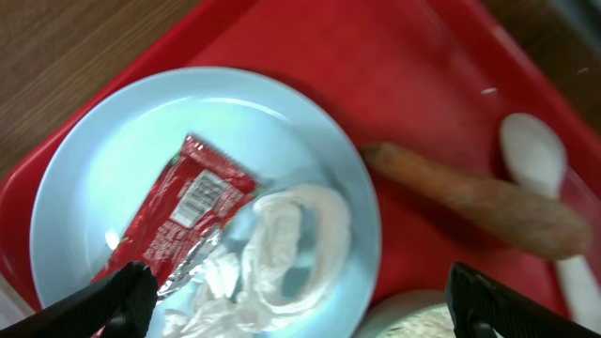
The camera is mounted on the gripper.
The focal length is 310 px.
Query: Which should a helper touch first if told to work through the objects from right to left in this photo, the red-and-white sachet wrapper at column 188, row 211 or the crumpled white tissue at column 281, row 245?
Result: The crumpled white tissue.
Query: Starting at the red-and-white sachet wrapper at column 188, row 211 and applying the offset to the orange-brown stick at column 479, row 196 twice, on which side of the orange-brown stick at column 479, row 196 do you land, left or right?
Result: Right.
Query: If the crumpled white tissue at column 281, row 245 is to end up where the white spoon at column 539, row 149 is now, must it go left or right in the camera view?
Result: Right.
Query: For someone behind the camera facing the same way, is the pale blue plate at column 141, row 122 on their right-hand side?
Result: No.
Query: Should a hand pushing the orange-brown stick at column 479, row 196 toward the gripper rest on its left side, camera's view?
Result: No.
